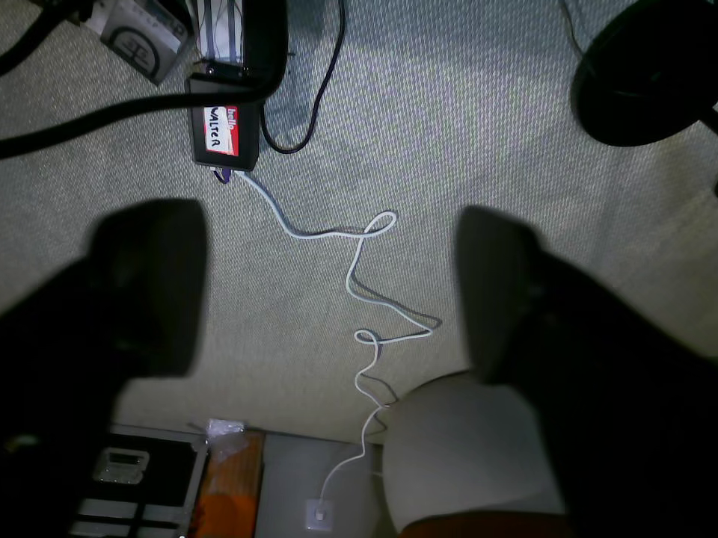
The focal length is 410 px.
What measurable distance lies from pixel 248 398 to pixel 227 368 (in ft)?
0.521

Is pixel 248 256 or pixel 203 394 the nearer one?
pixel 248 256

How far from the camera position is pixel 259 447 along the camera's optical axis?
1.379m

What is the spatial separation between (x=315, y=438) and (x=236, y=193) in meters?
0.992

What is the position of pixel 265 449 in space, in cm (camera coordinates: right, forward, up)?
(-31.9, 137.6, -61.7)

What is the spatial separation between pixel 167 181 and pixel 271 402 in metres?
0.777

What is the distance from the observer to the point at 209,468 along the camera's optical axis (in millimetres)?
1325

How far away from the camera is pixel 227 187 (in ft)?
2.466

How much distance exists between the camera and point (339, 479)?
1369mm

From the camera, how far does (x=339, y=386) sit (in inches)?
47.28

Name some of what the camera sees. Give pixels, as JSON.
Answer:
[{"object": "stickered black box", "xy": [224, 134]}]

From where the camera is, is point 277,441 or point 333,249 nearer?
point 333,249

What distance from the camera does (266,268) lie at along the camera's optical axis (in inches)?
35.15

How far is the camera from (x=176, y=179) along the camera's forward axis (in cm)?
73.8

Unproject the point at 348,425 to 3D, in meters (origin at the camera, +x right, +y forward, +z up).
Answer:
(-0.038, 1.347, -0.515)

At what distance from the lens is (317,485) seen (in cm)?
134.4

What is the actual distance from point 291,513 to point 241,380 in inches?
18.73

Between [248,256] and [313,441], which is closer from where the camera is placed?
[248,256]
